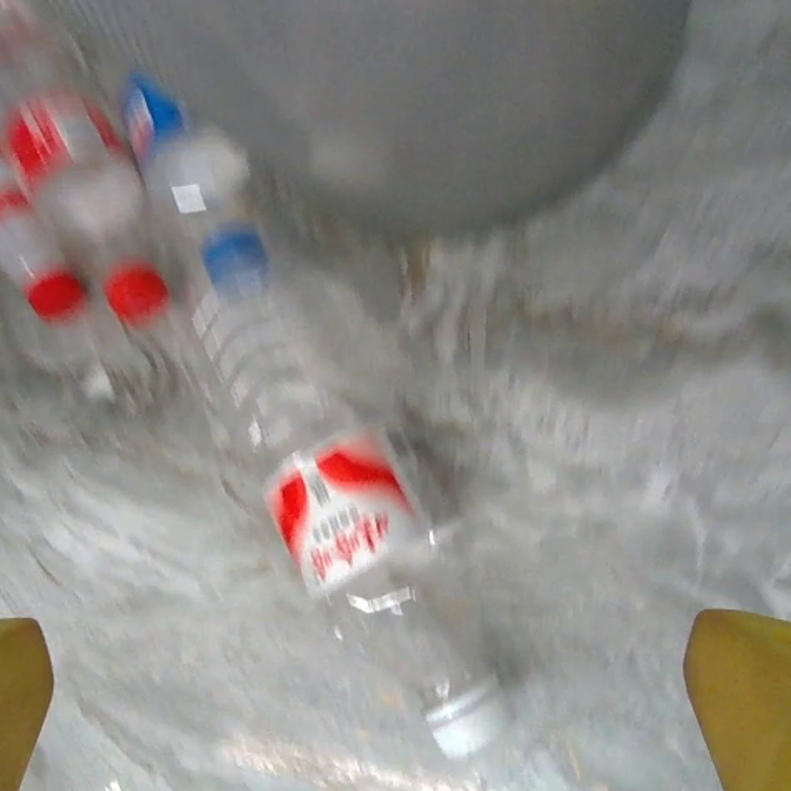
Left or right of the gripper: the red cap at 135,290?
Left
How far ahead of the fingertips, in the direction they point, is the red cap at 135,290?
25.1 centimetres
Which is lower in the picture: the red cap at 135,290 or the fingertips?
The fingertips
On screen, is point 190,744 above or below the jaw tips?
Below
